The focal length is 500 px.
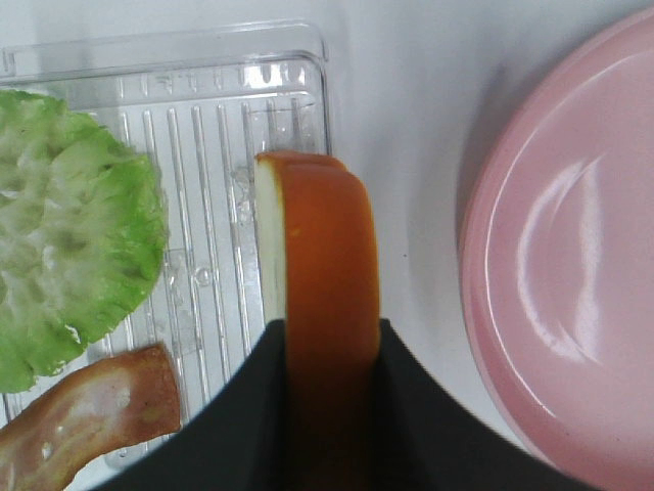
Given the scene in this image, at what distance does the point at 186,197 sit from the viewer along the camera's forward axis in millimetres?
230

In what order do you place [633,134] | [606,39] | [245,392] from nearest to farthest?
[245,392]
[606,39]
[633,134]

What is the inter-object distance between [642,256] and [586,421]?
7.7 cm

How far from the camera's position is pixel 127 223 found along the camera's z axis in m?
0.22

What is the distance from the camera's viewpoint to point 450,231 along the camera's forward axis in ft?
0.75

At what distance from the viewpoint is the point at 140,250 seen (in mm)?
226

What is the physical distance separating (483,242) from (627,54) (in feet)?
0.30

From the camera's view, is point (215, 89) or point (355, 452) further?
point (215, 89)

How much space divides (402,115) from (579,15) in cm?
8.3

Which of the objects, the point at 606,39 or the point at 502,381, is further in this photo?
the point at 502,381

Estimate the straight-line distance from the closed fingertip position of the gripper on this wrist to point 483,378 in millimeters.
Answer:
116

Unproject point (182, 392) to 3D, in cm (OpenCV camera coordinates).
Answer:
(-6.8, 8.0, 24.0)

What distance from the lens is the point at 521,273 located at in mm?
220

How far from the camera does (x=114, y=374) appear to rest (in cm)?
23.7

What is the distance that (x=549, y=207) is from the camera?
21.6cm

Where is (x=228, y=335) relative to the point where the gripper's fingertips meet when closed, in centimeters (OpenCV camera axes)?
(-4.5, 2.1, 11.7)

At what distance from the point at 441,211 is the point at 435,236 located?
12 mm

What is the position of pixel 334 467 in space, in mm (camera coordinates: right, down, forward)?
(2, 44, 92)

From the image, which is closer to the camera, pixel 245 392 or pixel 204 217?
pixel 245 392

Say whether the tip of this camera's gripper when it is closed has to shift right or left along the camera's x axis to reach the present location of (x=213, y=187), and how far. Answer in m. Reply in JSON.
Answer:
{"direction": "left", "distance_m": 0.051}

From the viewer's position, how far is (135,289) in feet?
0.75

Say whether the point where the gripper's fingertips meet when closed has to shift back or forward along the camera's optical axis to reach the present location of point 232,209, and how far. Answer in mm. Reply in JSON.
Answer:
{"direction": "forward", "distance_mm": 109}

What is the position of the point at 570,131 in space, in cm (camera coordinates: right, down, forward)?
(10.1, -3.8, 20.9)

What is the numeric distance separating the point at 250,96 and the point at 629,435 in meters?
0.23

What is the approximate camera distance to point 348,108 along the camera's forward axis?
0.22 m

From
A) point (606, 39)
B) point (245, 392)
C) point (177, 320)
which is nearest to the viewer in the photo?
point (245, 392)
